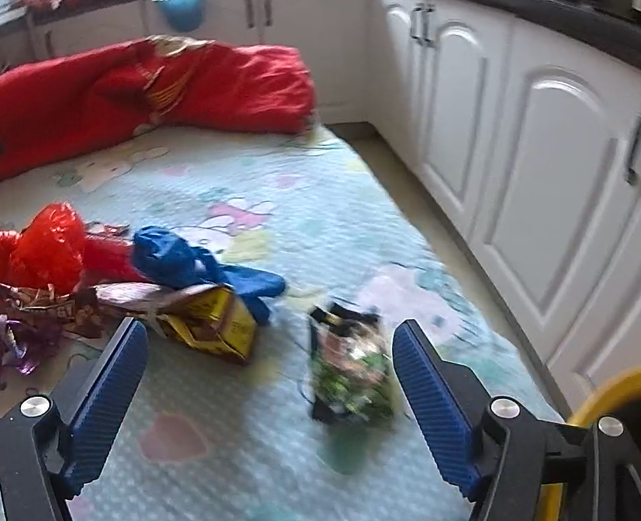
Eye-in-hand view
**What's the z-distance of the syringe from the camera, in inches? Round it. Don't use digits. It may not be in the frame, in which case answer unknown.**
unknown

